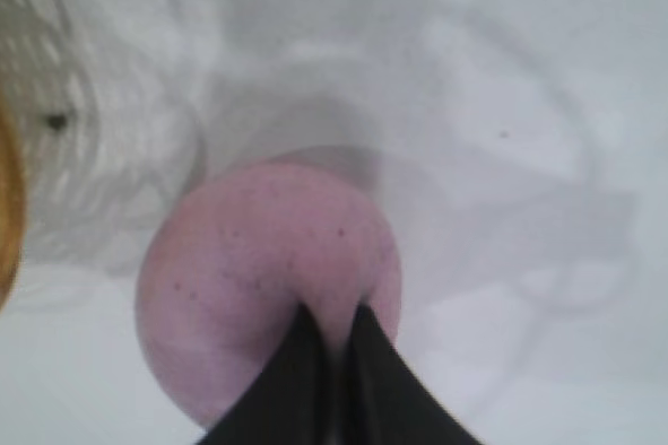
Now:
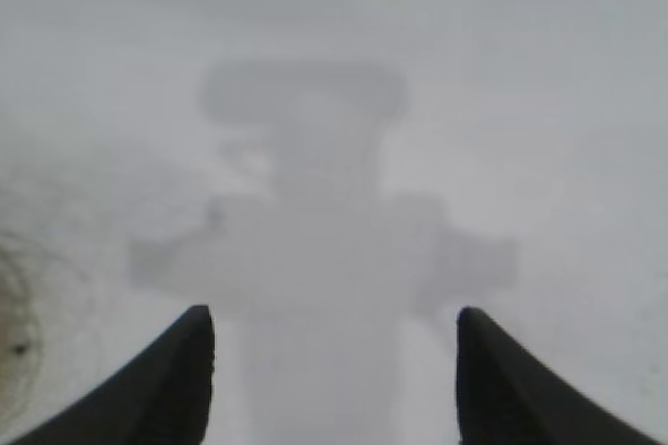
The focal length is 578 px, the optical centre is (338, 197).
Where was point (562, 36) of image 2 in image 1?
out of view
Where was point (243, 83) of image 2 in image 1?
out of view
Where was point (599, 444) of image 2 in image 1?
on the gripper
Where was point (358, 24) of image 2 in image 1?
out of view
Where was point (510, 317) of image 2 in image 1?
out of view
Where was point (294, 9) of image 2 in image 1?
out of view
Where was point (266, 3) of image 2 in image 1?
out of view
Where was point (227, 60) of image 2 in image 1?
out of view
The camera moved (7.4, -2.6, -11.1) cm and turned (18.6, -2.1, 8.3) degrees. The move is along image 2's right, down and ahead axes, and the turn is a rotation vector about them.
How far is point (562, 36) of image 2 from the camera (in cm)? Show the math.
In image 1: out of view, so can't triangulate
Depth ≈ 28.2 cm
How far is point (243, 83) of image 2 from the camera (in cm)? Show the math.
In image 1: out of view, so can't triangulate
Depth ≈ 27.5 cm
